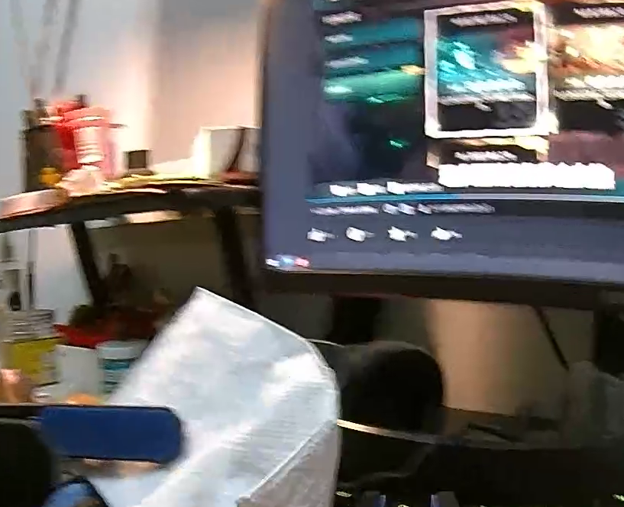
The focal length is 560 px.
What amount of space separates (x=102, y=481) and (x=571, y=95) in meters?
0.366

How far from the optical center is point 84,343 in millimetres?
608

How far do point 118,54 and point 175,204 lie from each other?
50.6 centimetres

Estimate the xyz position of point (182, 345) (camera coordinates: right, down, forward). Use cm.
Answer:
(-4.8, 3.2, 20.5)

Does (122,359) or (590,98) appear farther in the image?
(122,359)

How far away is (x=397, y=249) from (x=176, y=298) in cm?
35.6

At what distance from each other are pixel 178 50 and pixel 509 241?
0.619m

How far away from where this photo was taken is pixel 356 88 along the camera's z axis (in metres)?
0.456

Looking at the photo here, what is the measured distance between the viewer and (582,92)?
35.8 centimetres

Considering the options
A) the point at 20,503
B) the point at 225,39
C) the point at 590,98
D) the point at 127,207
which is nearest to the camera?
the point at 20,503

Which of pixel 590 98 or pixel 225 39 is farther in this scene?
pixel 225 39

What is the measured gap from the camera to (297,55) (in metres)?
0.484

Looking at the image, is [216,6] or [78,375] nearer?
[78,375]

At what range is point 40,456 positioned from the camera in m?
0.175

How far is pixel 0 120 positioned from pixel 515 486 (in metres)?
1.108

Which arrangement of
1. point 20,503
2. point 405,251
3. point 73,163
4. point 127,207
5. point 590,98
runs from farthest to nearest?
point 73,163, point 127,207, point 405,251, point 590,98, point 20,503

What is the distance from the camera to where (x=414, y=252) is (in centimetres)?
43.4

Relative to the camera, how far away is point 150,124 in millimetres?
842

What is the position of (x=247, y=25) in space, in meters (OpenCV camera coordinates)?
(-0.096, -0.314, 0.737)

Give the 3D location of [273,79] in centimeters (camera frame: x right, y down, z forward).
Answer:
(-3.8, -15.7, 49.6)

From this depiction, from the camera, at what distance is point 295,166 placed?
1.599 feet

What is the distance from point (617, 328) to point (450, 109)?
0.754 ft

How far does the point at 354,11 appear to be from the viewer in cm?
45.6
